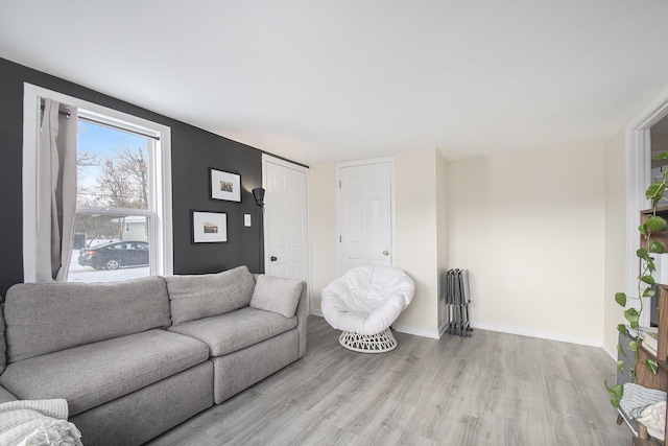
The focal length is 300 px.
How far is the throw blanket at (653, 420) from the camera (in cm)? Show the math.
Edge pixels: (662, 400), (662, 441)
Actual size ≈ 19.8 cm
Apparent size = 441 - 400 = 41 px
Depth = focal length * actual size / apparent size = 300 * 19.8 / 41 = 144.9 cm
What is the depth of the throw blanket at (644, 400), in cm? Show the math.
Edge pixels: (620, 401), (665, 401)
Actual size ≈ 23.5 cm
Apparent size = 665 - 620 = 45 px
Depth = focal length * actual size / apparent size = 300 * 23.5 / 45 = 156.7 cm
